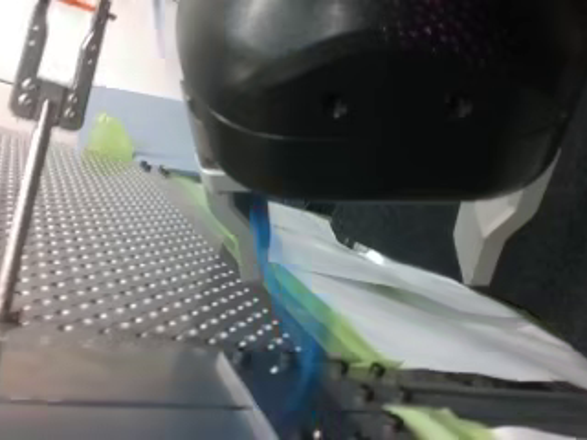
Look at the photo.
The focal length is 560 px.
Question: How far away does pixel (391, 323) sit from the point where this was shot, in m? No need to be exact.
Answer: Approximately 0.49 metres.

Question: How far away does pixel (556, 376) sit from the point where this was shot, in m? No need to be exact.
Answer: Approximately 0.50 metres.

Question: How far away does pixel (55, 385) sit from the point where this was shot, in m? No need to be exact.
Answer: Approximately 0.24 metres.

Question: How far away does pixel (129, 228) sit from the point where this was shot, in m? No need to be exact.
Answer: Approximately 0.52 metres.

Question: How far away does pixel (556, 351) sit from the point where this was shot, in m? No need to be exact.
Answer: Approximately 0.63 metres.

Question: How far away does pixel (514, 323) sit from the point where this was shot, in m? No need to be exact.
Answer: Approximately 0.69 metres.

